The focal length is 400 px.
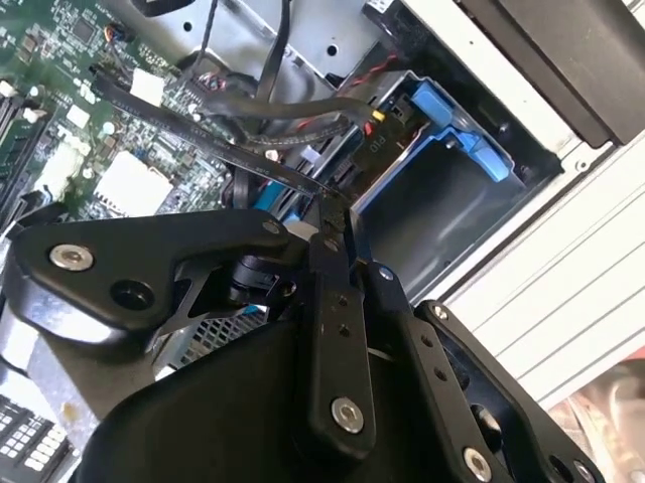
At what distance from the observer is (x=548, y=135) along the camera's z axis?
0.141 metres

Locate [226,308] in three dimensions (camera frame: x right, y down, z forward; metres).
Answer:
(-0.025, 0.017, 0.103)

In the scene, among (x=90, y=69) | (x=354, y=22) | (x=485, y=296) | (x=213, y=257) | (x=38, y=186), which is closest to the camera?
(x=213, y=257)

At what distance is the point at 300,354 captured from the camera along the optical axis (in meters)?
0.078

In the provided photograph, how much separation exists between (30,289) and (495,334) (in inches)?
15.00

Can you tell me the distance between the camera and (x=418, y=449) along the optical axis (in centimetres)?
7.1

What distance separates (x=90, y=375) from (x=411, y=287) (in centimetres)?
15.0

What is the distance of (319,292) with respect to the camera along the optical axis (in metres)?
0.091

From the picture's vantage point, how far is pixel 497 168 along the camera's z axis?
0.154 metres

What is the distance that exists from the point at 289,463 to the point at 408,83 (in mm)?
138

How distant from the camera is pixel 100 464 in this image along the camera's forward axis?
0.050 m

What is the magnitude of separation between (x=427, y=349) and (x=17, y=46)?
1.087ft

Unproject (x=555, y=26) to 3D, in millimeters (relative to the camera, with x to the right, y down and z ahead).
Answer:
(75, -69, 127)

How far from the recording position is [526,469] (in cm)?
7.9

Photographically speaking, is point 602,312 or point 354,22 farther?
point 602,312

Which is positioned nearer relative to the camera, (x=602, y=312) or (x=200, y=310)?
(x=200, y=310)

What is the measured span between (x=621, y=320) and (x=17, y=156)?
52.2 cm

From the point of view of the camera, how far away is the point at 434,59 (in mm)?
149

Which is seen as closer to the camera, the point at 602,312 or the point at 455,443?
the point at 455,443

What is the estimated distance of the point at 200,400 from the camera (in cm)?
6.3

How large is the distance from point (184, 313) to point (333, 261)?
4.0 cm

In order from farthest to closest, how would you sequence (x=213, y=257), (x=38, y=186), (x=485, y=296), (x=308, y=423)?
(x=485, y=296), (x=38, y=186), (x=213, y=257), (x=308, y=423)

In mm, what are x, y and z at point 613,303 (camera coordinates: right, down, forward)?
(263, 57, 356)
